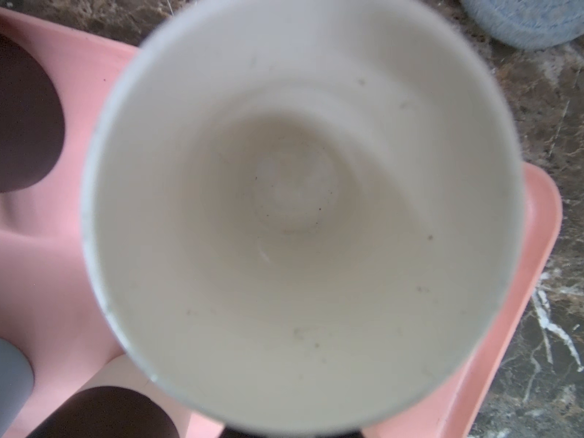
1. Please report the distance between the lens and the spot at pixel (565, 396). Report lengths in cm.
18.6cm.
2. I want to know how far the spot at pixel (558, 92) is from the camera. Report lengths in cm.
14.3cm.
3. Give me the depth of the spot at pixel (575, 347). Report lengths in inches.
7.0in.
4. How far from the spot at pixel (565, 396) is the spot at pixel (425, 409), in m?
0.110m.
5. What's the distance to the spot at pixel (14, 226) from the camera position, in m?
0.148m.
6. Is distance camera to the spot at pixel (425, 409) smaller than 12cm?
No.
